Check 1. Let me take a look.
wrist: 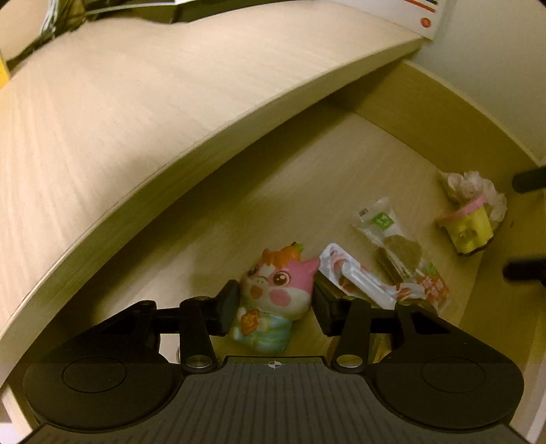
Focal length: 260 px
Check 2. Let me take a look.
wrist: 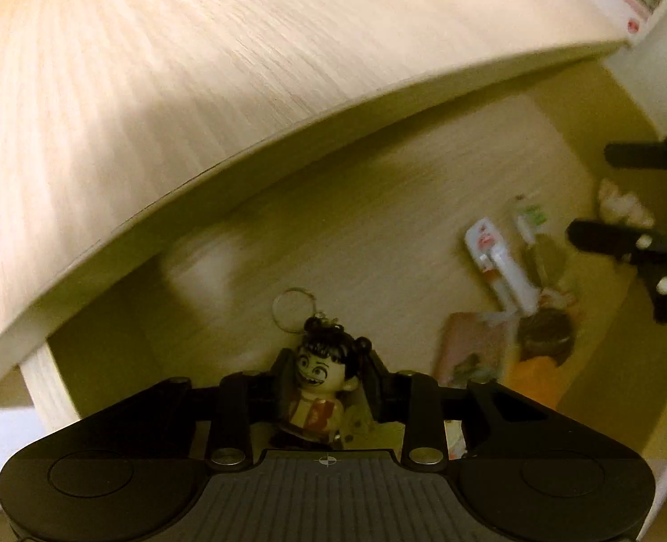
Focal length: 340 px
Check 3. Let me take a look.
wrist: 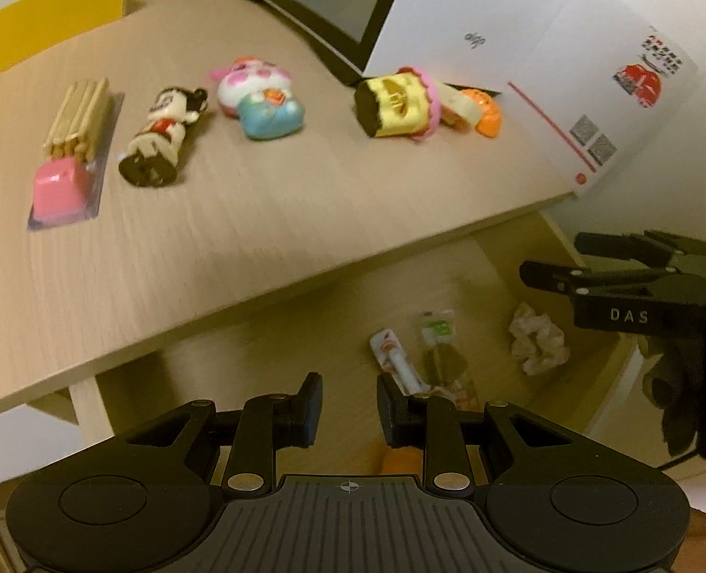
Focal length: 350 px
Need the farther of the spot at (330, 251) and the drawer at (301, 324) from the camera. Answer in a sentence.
Out of the spot at (330, 251) and the drawer at (301, 324), the one further from the camera is the drawer at (301, 324).
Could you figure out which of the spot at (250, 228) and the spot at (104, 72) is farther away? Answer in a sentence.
In this photo, of the spot at (250, 228) and the spot at (104, 72), the more distant one is the spot at (104, 72).
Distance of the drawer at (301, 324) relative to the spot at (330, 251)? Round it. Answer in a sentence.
Going straight from the spot at (330, 251) to the drawer at (301, 324) covers 12 centimetres.
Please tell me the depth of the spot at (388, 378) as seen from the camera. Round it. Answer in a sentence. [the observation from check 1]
The spot at (388, 378) appears at a camera distance of 5 centimetres.
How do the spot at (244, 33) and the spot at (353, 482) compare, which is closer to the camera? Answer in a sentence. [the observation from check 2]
Looking at the spot at (244, 33) and the spot at (353, 482), the camera sits closer to the spot at (353, 482).
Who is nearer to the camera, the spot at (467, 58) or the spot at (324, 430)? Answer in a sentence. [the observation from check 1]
Comparing the spot at (467, 58) and the spot at (324, 430), the smaller distance from the camera belongs to the spot at (324, 430).
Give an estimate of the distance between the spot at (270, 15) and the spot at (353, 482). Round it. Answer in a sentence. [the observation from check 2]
Measured point to point, the spot at (270, 15) and the spot at (353, 482) are 12 centimetres apart.
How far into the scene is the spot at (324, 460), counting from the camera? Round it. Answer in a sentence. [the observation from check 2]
From where the picture was taken, the spot at (324, 460) is about 6 centimetres away.
